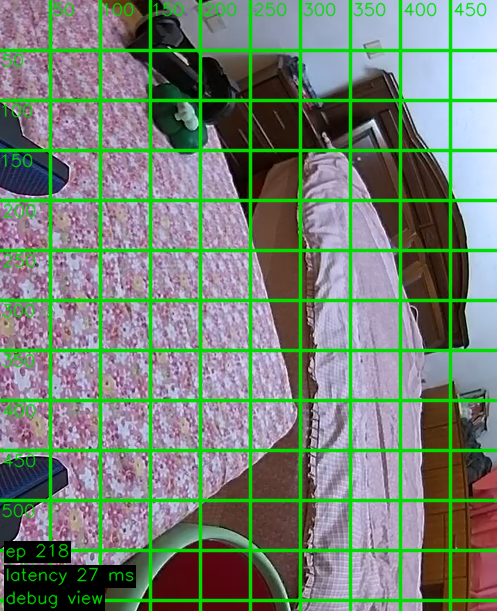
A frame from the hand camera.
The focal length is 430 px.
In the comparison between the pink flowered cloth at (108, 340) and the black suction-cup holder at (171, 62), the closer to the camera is the pink flowered cloth.
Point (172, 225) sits 42 centimeters from the camera.
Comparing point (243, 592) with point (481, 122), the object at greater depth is point (481, 122).
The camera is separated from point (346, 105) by 209 centimeters.
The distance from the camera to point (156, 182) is 41 centimeters.
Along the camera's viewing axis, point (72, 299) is 27 centimeters out.
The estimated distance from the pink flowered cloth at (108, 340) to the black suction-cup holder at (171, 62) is 36 centimeters.
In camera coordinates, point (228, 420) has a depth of 41 centimeters.
